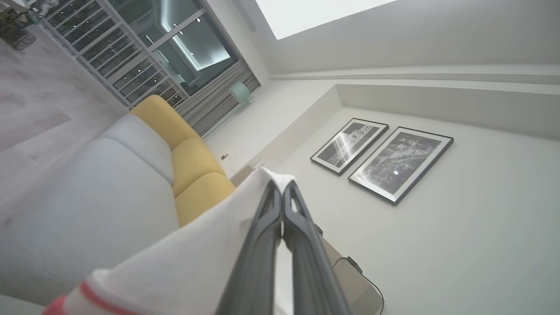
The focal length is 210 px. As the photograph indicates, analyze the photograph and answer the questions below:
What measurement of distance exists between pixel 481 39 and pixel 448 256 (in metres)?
1.282

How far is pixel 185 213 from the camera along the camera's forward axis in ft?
4.521

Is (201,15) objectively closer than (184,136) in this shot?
No

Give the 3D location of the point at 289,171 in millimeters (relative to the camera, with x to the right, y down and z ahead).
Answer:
(96, 46, 2115)

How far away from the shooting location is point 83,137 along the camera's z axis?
5.788 ft

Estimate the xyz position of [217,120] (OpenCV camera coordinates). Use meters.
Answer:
(-1.112, -0.816, 3.775)

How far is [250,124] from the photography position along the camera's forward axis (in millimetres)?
2866

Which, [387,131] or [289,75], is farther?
[289,75]

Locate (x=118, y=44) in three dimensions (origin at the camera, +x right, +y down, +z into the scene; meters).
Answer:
(-2.391, -1.809, 3.043)

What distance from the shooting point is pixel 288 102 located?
2.701 metres

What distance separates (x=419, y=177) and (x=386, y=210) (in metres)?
0.299

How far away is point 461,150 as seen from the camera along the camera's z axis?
133.0 centimetres

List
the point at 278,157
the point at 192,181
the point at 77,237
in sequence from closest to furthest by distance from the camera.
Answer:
the point at 77,237 → the point at 192,181 → the point at 278,157

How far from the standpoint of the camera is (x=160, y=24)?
10.675 feet

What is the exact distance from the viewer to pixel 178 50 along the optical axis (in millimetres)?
3469

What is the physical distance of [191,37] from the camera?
3505mm

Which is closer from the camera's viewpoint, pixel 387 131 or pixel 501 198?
pixel 501 198

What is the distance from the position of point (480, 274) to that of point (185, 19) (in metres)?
4.504

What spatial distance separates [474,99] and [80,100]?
11.748ft

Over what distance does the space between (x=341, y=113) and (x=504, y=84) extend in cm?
138.3

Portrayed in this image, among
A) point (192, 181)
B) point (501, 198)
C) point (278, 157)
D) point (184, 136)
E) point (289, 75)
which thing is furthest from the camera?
point (289, 75)

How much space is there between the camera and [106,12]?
9.386 feet

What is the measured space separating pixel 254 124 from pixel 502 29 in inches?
91.56
